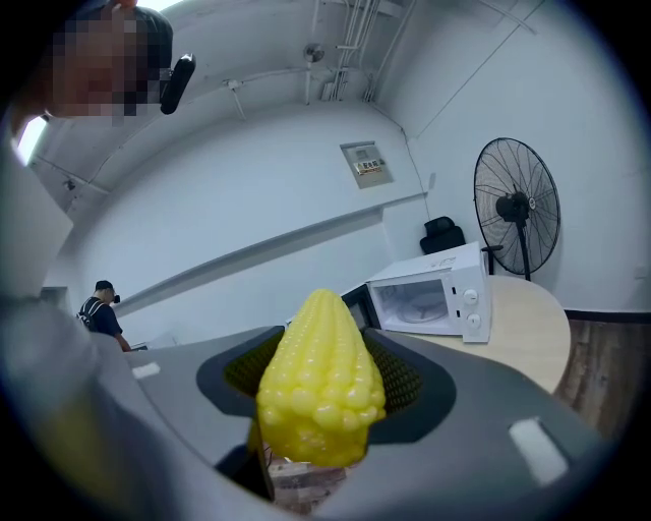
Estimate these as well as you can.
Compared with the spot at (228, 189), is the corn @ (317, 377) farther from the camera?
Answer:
no
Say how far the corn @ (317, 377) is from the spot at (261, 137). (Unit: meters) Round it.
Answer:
~1.91 m
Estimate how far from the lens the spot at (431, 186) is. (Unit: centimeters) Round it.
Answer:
Roughly 147 cm.
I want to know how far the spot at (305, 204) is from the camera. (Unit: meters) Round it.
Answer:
Approximately 1.32 m.
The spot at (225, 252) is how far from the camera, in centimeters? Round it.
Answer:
It's roughly 119 cm from the lens.
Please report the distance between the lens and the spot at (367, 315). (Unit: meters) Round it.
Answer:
Depth: 0.62 m.
